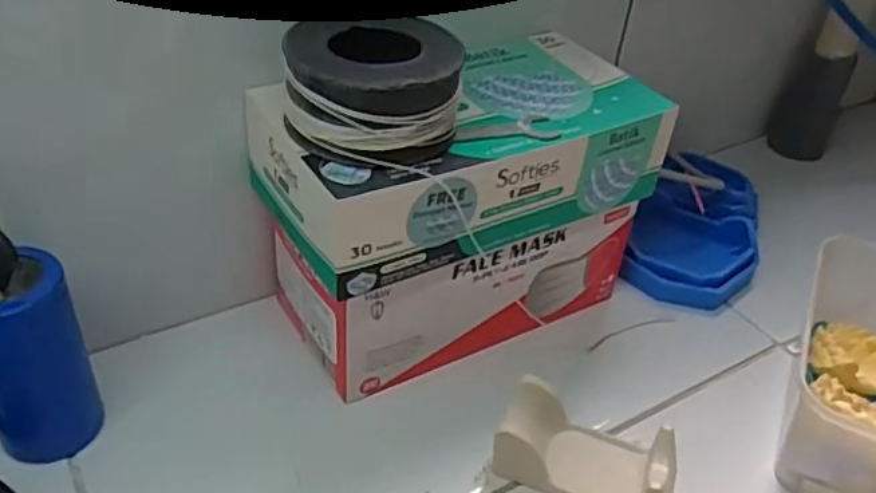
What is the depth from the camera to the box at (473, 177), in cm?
41.4
